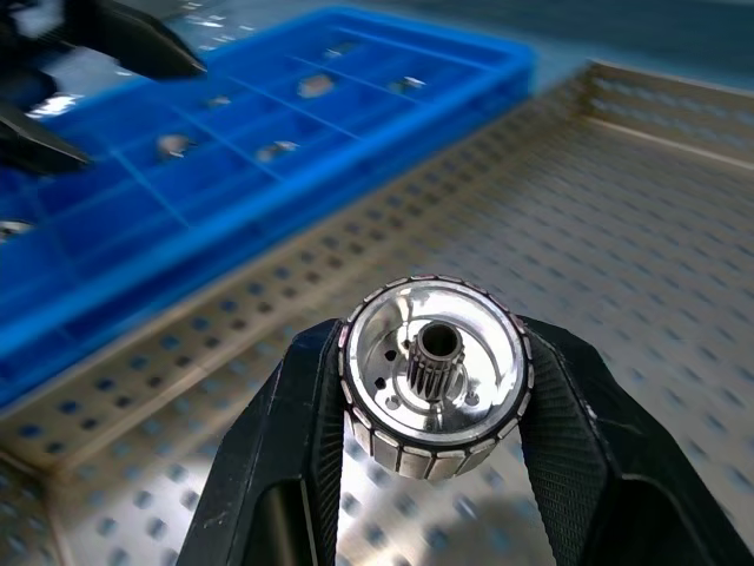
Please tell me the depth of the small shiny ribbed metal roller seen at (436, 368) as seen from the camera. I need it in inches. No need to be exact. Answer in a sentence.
The range from the camera to the small shiny ribbed metal roller seen at (436, 368) is 3 inches.

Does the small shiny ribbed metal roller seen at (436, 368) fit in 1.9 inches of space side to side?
Yes

